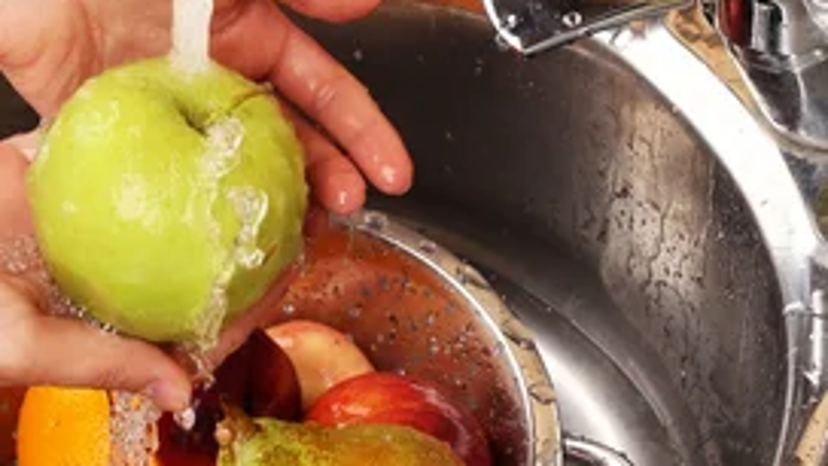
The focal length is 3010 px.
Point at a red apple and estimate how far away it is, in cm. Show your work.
Location: (409, 412)
Opposite edges: (330, 391), (488, 443)
Span in the image = √((488 − 330)² + (443 − 391)²) = 166 px
True span ≈ 5.4 cm
Distance from the camera = focal length × true span ÷ span in the image = 3010 × 5.4 ÷ 166 = 97.9 cm
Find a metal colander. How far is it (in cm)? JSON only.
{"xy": [394, 330], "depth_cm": 105.9}
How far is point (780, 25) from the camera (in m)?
0.95
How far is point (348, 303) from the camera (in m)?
1.07
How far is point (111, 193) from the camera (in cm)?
89.9
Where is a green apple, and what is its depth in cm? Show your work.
Location: (168, 199)
Opposite edges: (114, 327), (220, 68)
Span in the image = √((220 − 114)² + (327 − 68)²) = 280 px
True span ≈ 8.4 cm
Distance from the camera = focal length × true span ÷ span in the image = 3010 × 8.4 ÷ 280 = 90.3 cm
